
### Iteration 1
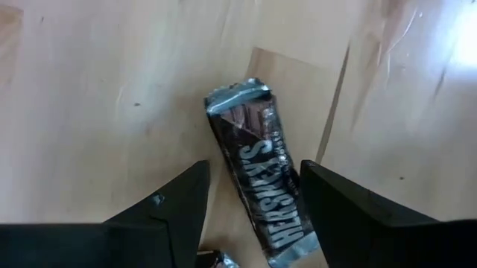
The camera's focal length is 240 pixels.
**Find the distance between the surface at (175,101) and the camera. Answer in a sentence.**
From where the picture was taken, the surface at (175,101) is about 4.0 inches away.


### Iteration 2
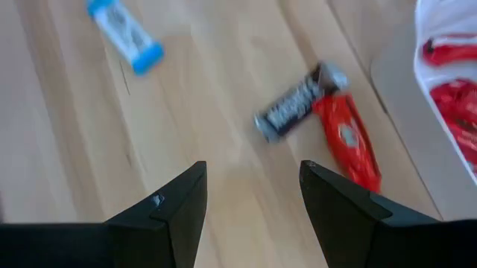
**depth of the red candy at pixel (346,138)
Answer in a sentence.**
The photo places the red candy at pixel (346,138) at a depth of 7.4 inches.

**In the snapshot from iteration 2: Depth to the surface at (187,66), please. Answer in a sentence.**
The depth at the surface at (187,66) is 9.4 inches.


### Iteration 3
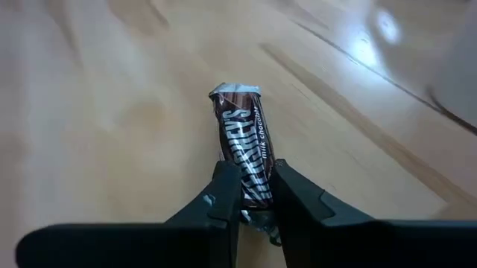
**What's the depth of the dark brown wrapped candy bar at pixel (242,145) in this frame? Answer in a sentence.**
In this image, the depth of the dark brown wrapped candy bar at pixel (242,145) is roughly 4.2 inches.

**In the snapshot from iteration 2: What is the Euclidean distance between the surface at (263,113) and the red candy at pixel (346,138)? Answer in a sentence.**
As the crow flies, the surface at (263,113) to the red candy at pixel (346,138) is 2.9 inches.

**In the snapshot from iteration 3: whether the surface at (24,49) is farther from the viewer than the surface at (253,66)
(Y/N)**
Y

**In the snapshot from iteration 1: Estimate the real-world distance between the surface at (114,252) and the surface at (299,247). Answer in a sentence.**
The real-world distance between the surface at (114,252) and the surface at (299,247) is approximately 3.6 inches.

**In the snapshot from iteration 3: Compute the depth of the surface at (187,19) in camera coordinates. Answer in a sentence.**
Seen from the camera, the surface at (187,19) lies at a depth of 9.0 inches.

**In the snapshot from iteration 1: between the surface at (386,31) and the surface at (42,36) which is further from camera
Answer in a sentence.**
Checking the surface at (386,31) against the surface at (42,36), the farther from the camera turns out to be the surface at (386,31).

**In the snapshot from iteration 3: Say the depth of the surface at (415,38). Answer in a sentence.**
The surface at (415,38) is at a depth of 7.0 inches.

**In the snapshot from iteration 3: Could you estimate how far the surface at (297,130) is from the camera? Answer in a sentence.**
Seen from the camera, the surface at (297,130) lies at a depth of 5.4 inches.

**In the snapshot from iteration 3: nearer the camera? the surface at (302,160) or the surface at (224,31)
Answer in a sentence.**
Between the surface at (224,31) and the surface at (302,160), the nearer to the camera turns out to be the surface at (302,160).

